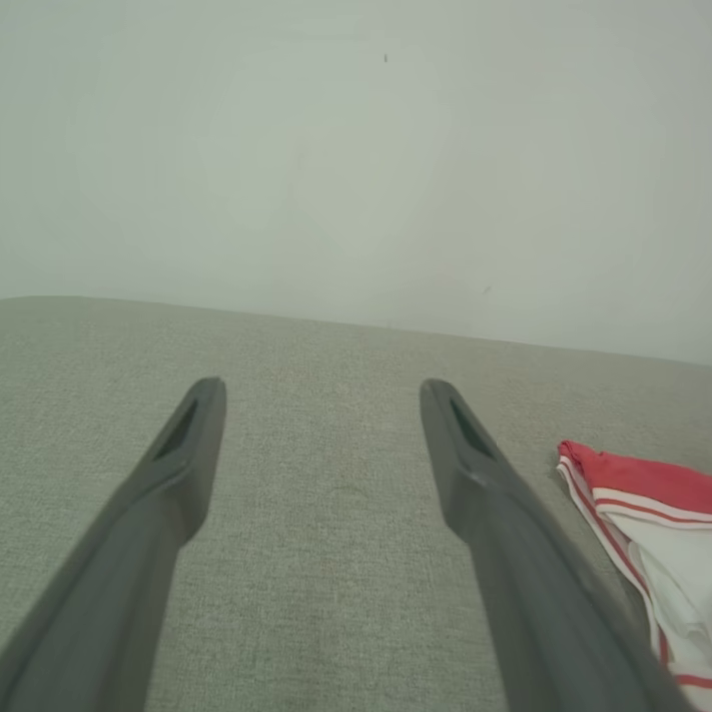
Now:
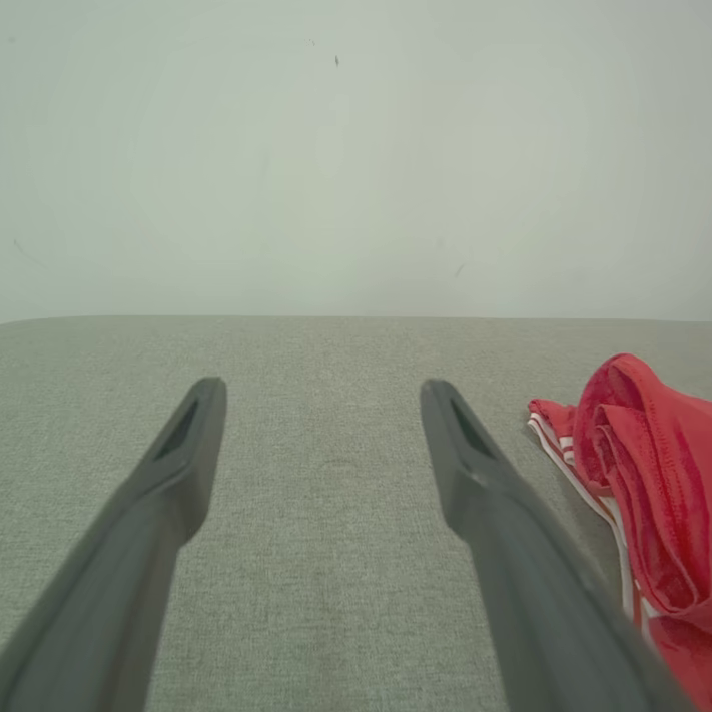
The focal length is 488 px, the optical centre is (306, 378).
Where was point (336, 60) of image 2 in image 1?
[386, 57]
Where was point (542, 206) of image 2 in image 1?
[584, 231]
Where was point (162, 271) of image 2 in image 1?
[183, 259]
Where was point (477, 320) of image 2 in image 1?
[505, 345]
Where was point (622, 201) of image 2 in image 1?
[668, 234]
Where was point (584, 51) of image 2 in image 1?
[647, 73]
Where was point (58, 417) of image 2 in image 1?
[56, 405]
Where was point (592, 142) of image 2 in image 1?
[644, 169]
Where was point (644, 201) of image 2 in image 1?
[691, 236]
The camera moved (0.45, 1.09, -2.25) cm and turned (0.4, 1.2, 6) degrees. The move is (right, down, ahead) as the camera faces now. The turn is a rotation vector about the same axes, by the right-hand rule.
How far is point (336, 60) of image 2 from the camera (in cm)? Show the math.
Match in image 1: (386, 57)
Lens distortion: small
Without the rotation = (386, 57) rotated by (-0.4, -1.2, -6) degrees = (342, 57)
Parallax in x = 342 - 336 = 6 px, too small to triangulate
Depth ≈ 56.2 cm
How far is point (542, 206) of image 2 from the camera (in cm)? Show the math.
Match in image 1: (584, 231)
Lens distortion: small
Without the rotation = (584, 231) rotated by (-0.4, -1.2, -6) degrees = (554, 209)
Parallax in x = 554 - 542 = 12 px
Pixels from centre = 554 - 306 = 248 px
Depth = (focal length * move right - pixels from centre * move ahead) / parallax = (488 * 0.45 - 248 * (-2.25)) / 12 = (219.6 - (-558)) / 12 = 777.6 / 12 = 64.8 cm
